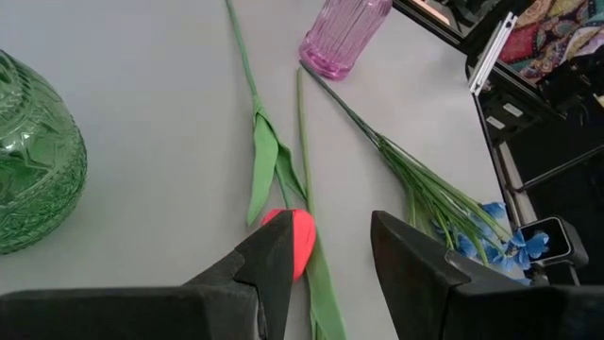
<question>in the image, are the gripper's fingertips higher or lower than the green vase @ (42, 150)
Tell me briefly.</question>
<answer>The gripper's fingertips are lower in the image.</answer>
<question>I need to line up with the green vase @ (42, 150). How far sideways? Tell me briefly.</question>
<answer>That's 105 millimeters to the left.</answer>
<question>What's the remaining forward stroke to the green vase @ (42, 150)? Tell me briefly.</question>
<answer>9 millimeters or so.</answer>
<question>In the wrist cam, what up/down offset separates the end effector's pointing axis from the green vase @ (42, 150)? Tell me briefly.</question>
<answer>Approximately 25 millimeters up.</answer>
